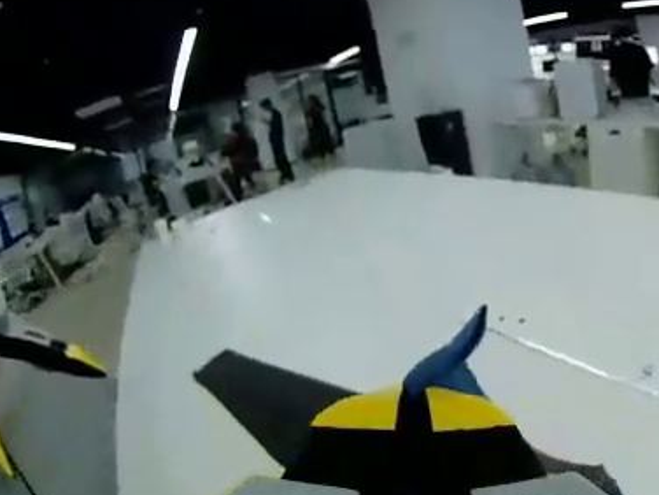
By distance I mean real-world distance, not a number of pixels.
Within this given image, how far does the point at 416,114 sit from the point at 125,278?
396.5 centimetres

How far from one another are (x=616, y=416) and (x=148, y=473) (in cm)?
56.0

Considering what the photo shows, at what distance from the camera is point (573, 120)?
6.158ft

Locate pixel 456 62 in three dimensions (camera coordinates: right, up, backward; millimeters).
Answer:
(936, 1454, -2522)

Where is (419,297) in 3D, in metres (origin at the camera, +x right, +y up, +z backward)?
(0.151, -0.086, -0.616)

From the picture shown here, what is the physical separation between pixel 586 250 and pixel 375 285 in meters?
0.407

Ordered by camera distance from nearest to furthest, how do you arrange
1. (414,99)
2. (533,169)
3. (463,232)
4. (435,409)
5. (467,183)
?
(435,409), (463,232), (467,183), (533,169), (414,99)

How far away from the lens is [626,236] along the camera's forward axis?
0.551 metres

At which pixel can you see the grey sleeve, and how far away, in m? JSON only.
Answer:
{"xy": [272, 402], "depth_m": 0.474}

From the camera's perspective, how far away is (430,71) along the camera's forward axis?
2771 millimetres

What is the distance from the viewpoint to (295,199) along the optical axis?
1654mm

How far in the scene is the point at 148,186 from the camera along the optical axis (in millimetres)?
5749

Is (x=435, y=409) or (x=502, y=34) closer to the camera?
(x=435, y=409)

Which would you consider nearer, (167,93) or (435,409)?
(435,409)

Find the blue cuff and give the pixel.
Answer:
[460, 343]

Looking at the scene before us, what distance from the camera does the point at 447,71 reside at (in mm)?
2607

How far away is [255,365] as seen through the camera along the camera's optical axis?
1.860 feet

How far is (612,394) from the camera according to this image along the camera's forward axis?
0.289 meters

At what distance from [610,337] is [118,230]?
6.694 metres
